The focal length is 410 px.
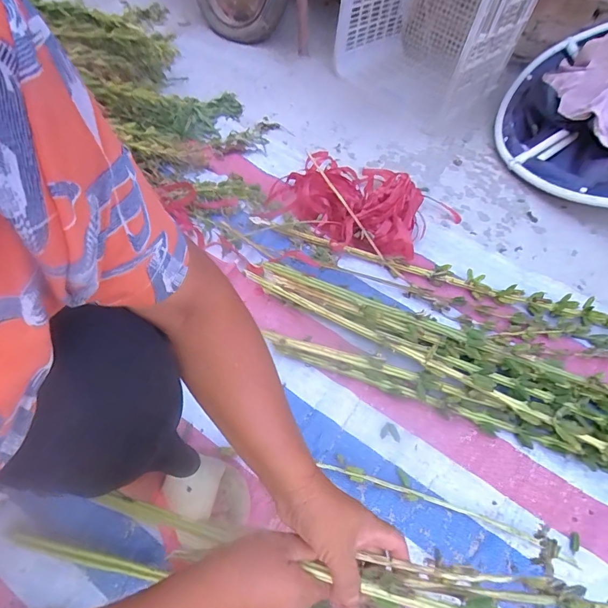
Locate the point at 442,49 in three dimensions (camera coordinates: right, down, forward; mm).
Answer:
(427, -786, 1256)

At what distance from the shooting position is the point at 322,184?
84.7cm

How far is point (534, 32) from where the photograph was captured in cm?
138.7

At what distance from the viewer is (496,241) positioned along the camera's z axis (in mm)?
970

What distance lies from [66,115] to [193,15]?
1.44 metres

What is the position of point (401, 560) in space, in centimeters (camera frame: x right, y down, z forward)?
(8.6, 22.9, 36.3)

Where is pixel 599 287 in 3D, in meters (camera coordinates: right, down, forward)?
(0.668, -0.037, 0.920)

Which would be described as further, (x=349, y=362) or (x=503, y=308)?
(x=503, y=308)

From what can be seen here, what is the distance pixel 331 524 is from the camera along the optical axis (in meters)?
0.33

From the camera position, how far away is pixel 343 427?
2.198ft

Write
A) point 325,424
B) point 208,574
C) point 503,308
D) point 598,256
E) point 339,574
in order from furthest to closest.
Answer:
point 598,256, point 503,308, point 325,424, point 339,574, point 208,574

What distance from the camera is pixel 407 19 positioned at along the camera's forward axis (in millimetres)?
1132

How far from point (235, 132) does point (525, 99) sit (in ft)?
3.06

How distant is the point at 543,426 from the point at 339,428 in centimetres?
32.9

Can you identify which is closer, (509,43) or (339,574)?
(339,574)

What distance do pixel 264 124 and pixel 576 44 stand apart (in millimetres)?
1141

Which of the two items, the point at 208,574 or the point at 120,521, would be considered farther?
the point at 120,521

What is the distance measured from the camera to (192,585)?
28.1 centimetres

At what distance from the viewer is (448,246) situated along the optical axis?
3.015 ft

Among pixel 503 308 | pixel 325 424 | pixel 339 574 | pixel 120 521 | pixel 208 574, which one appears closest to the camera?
pixel 208 574

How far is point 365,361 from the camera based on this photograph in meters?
0.69

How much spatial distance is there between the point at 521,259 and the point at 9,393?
1.01 metres

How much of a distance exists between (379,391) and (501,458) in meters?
0.22
